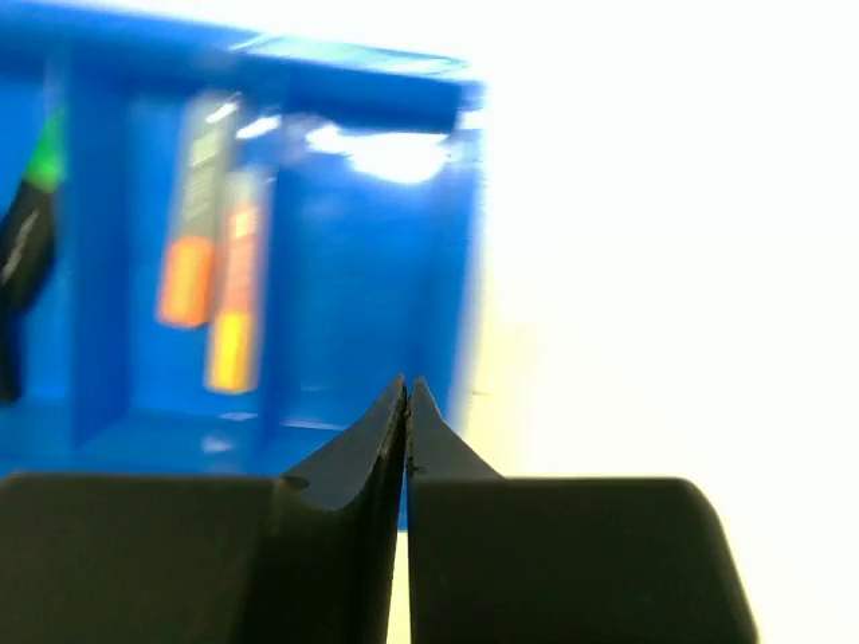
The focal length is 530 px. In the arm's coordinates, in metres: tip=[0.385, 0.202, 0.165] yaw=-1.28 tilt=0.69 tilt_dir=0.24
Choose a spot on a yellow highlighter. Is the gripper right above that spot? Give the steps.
Yellow highlighter: pixel (231, 369)
Spot straight below the gripper: (407, 308)
Gap right in the picture ≈ -0.093 m
Gap up in the picture ≈ -0.029 m
Picture right, in the arm's axes = (cos(yaw), sin(yaw)) = (cos(-1.28), sin(-1.28)) = (0.287, -0.958)
Picture up, in the arm's axes = (-sin(yaw), cos(yaw)) = (0.958, 0.287)
Move = gap right × picture right + gap up × picture up = -0.093 × (0.287, -0.958) + (-0.029) × (0.958, 0.287) = (-0.054, 0.081) m
Target = tip + move = (0.385, 0.202) + (-0.054, 0.081) = (0.331, 0.283) m
Length of the move = √((-0.054)² + 0.081²) = 0.097 m
Lined up (within 0.02 m)? 0.097 ≥ 0.02, so no
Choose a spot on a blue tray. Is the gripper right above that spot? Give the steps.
Blue tray: pixel (377, 175)
Spot straight below the gripper: (407, 308)
Gap right in the picture ≈ -0.016 m
Gap up in the picture ≈ 0.072 m
Picture right, in the arm's axes = (cos(yaw), sin(yaw)) = (cos(-1.28), sin(-1.28)) = (0.287, -0.958)
Picture up, in the arm's axes = (-sin(yaw), cos(yaw)) = (0.958, 0.287)
Move = gap right × picture right + gap up × picture up = -0.016 × (0.287, -0.958) + 0.072 × (0.958, 0.287) = (0.064, 0.036) m
Target = tip + move = (0.385, 0.202) + (0.064, 0.036) = (0.449, 0.238) m
Length of the move = √(0.064² + 0.036²) = 0.073 m
Lined up (within 0.02 m)? 0.073 ≥ 0.02, so no
